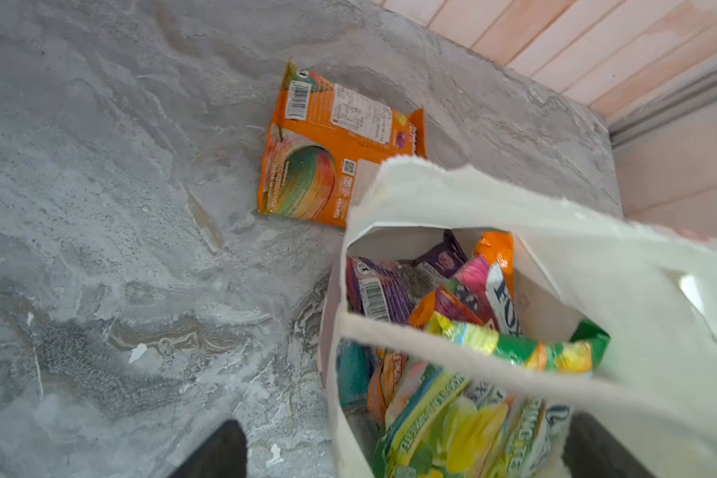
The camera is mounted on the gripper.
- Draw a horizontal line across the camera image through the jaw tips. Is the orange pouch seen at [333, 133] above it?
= yes
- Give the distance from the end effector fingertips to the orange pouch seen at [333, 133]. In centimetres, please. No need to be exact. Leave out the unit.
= 28
